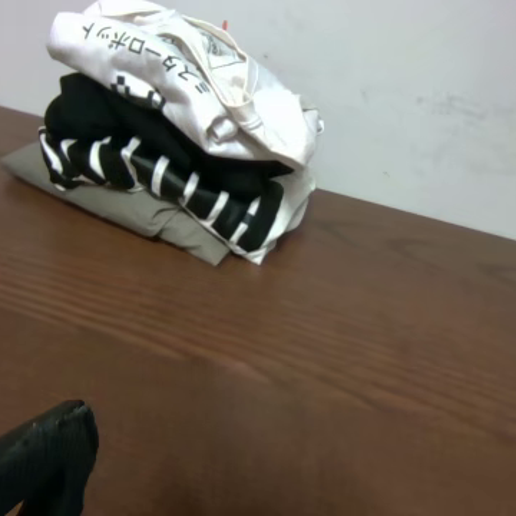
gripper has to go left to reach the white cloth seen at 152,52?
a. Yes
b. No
a
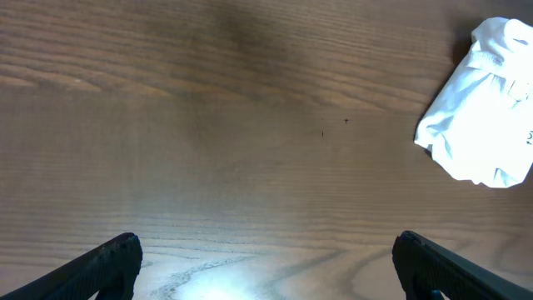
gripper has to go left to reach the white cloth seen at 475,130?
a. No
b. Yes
a
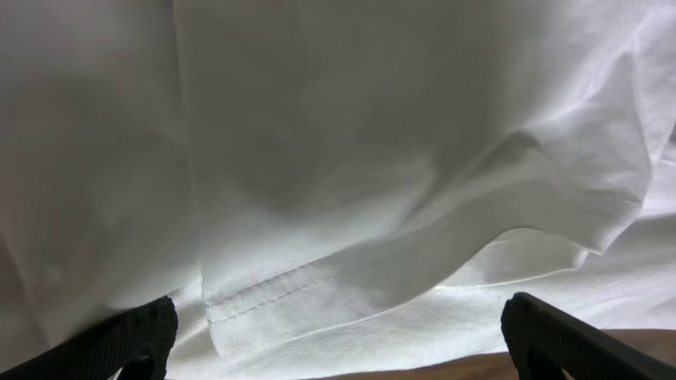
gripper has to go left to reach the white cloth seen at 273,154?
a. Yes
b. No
a
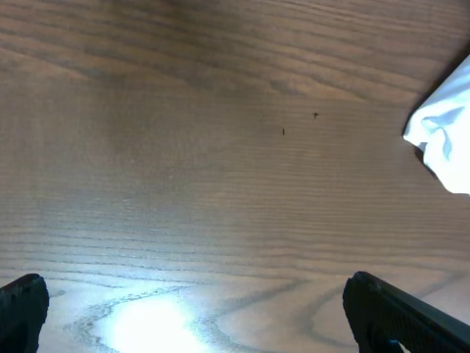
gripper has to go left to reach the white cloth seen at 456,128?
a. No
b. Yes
a
